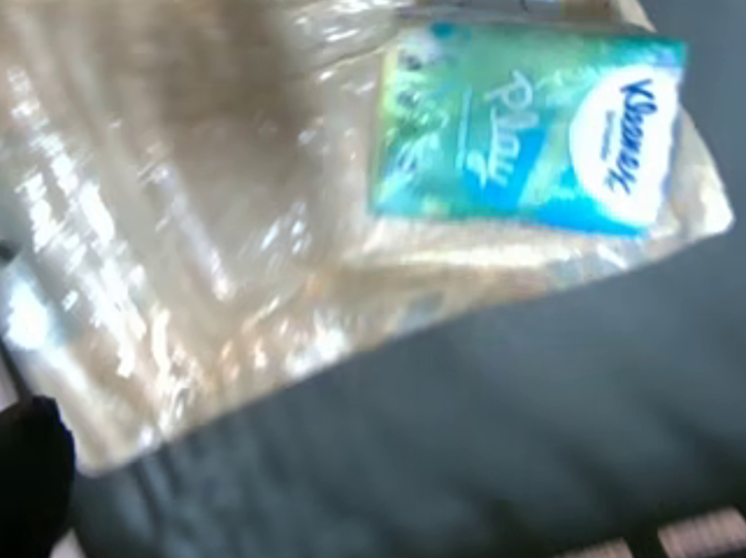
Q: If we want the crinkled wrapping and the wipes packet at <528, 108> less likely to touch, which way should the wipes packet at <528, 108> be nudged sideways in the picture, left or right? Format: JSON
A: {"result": "right"}
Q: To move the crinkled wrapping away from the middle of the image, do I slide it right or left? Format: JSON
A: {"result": "left"}
